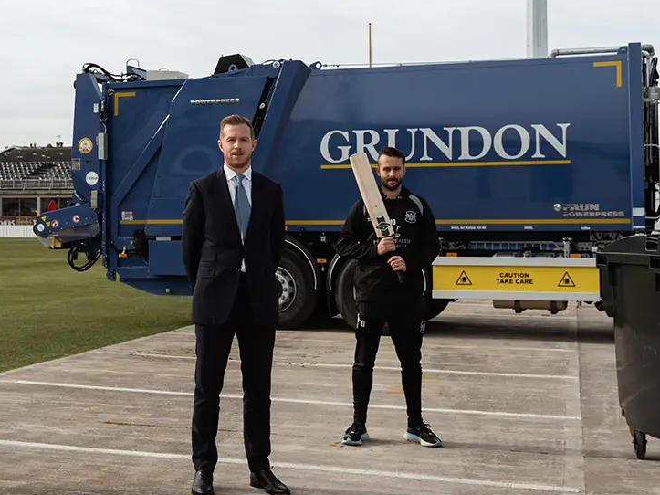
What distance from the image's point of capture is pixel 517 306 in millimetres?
12919

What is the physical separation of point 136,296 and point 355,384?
12749mm

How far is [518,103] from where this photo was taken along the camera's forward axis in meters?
12.5

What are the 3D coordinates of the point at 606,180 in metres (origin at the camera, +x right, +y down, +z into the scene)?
(3.09, -0.77, 12.35)

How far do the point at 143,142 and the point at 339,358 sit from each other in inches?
179

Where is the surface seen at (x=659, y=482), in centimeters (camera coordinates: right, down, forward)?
(173, 123, 594)

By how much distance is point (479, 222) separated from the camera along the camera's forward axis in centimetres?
1276

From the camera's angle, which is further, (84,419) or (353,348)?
(353,348)

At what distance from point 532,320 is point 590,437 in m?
8.32

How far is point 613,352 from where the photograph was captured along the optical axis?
11588 millimetres

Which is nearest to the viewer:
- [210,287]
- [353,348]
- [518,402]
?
[210,287]

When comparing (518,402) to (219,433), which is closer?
(219,433)

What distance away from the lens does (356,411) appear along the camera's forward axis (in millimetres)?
6688

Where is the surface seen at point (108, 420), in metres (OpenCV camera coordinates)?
(-1.50, 1.16, 7.26)

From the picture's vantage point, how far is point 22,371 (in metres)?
9.34

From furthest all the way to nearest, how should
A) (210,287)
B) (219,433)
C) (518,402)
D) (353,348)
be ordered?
(353,348) > (518,402) > (219,433) > (210,287)

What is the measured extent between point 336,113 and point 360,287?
21.9 feet

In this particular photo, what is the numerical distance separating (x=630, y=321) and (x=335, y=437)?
1942 millimetres

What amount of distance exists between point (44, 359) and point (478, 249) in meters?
5.33

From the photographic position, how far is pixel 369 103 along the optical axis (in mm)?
12979

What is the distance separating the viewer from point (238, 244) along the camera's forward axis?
5.50 m

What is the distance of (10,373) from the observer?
30.2 ft
